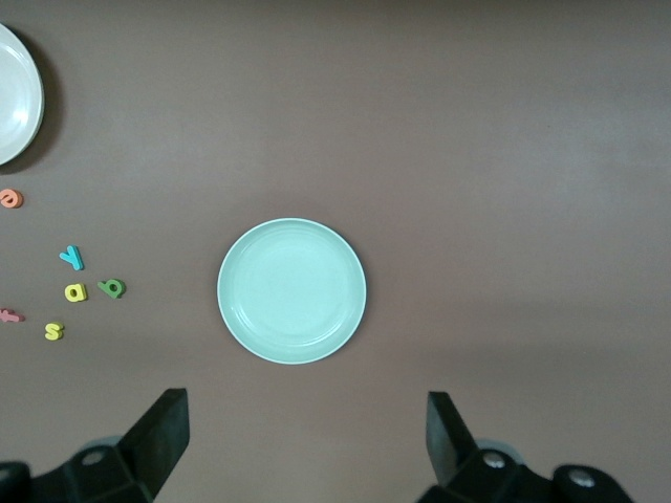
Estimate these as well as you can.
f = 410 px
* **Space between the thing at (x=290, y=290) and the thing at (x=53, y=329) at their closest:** 238 millimeters
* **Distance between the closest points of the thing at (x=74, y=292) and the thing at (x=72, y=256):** 21 millimeters
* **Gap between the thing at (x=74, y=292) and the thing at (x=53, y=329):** 39 millimeters
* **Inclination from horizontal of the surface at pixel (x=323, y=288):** 2 degrees
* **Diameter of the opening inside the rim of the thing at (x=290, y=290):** 188 millimeters
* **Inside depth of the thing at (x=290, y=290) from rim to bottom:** 17 millimeters
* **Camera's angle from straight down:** 7 degrees
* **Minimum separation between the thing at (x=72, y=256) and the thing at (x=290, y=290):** 198 millimeters
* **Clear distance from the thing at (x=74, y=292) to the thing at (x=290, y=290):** 194 millimeters
